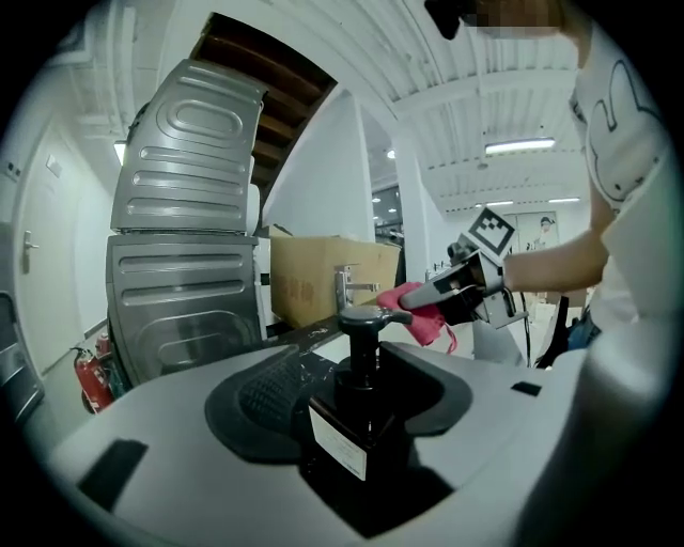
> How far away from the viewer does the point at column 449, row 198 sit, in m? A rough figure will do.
Somewhere near 4.03 metres.
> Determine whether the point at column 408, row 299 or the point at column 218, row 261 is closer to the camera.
I'd say the point at column 408, row 299.
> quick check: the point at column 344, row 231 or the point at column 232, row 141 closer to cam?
Looks like the point at column 232, row 141.
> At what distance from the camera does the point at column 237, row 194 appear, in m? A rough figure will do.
Depth: 0.52 metres.
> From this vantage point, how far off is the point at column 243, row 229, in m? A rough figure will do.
It's 0.55 metres away.
